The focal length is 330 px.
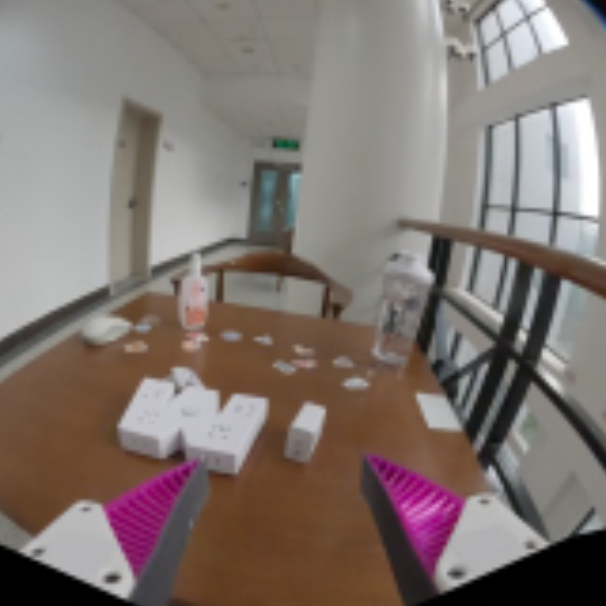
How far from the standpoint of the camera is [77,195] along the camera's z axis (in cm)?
244.3

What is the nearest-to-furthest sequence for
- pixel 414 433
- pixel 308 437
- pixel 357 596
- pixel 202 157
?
pixel 357 596 → pixel 308 437 → pixel 414 433 → pixel 202 157

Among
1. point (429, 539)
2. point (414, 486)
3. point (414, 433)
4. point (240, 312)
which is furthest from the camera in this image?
point (240, 312)

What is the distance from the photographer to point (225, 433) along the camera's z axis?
31.2 cm

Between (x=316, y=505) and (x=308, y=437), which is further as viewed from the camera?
(x=308, y=437)

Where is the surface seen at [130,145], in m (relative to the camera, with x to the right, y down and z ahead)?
(-2.067, -2.010, 3.361)

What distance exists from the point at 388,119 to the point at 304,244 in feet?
2.66

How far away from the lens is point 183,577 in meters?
0.17

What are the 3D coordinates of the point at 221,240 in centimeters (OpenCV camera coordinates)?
(-182.4, -144.6, 730.5)

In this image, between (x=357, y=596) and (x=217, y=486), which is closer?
(x=357, y=596)

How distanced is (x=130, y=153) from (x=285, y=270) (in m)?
3.34

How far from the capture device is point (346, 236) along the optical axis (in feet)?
5.39

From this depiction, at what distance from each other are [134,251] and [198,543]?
4471 millimetres

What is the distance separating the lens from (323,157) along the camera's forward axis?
1616 millimetres

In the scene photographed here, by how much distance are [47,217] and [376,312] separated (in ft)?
8.70

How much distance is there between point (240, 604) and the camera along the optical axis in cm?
15.9

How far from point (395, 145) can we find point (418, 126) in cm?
19.0

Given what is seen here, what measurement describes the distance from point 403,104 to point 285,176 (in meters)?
6.77

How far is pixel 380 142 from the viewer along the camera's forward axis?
147.8 centimetres

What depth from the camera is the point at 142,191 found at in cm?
378.8

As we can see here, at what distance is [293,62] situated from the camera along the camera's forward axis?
150.04 inches

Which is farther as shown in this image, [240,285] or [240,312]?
[240,285]

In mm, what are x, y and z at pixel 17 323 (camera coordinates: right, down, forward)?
(-2235, 103, 1868)
